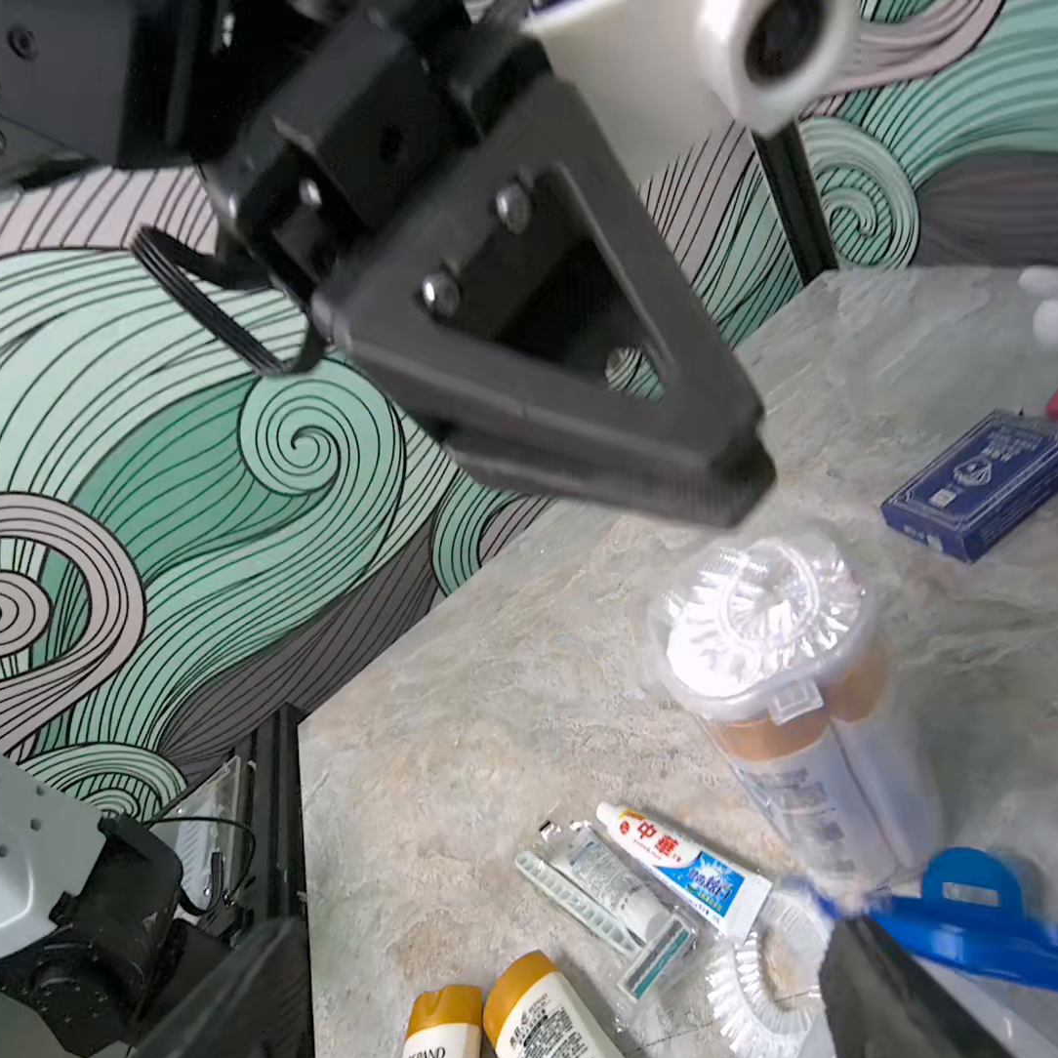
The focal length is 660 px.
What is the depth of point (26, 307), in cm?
51.4
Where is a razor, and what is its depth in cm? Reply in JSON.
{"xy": [610, 904], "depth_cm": 33.0}
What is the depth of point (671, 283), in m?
0.124
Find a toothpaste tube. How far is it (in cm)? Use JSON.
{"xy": [680, 863], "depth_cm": 32.0}
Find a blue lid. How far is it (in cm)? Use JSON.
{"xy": [1015, 932], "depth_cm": 22.7}
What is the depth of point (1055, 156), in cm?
45.6
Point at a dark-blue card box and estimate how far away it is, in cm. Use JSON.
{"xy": [990, 496], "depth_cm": 36.9}
